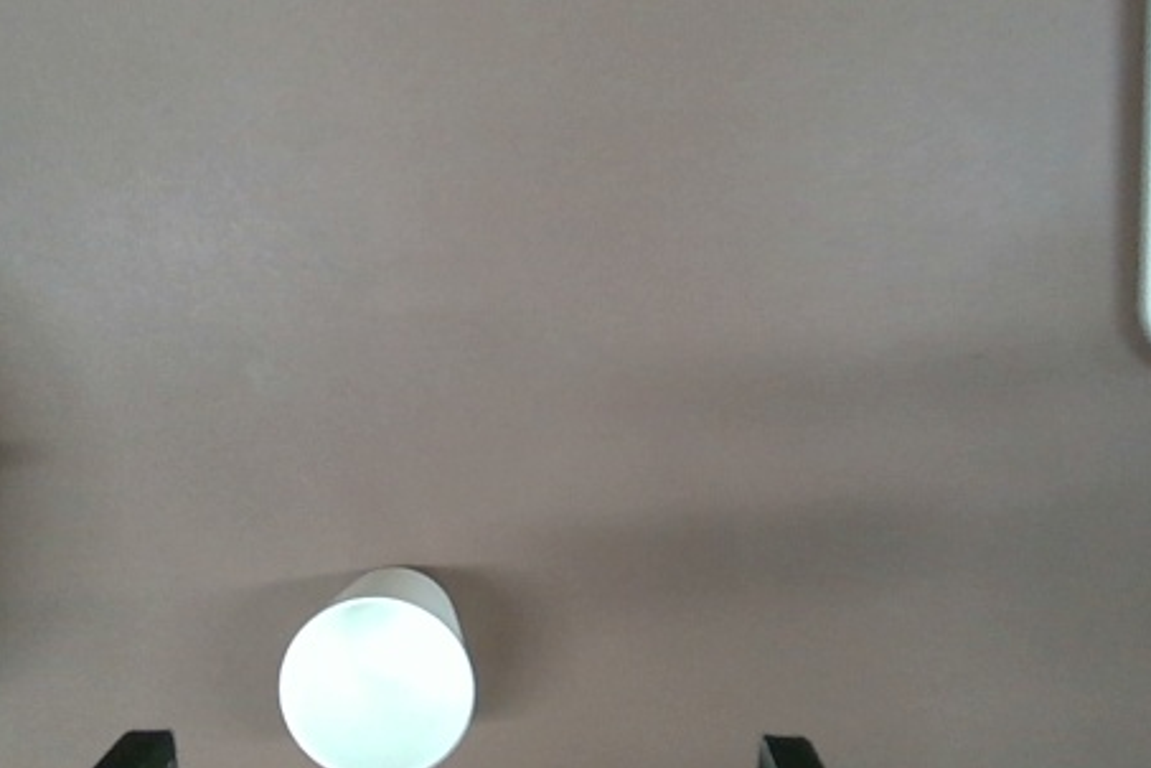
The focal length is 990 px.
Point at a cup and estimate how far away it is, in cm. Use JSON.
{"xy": [377, 682], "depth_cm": 38.9}
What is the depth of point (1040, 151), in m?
0.460
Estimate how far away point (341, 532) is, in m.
0.467
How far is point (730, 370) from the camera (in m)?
0.466
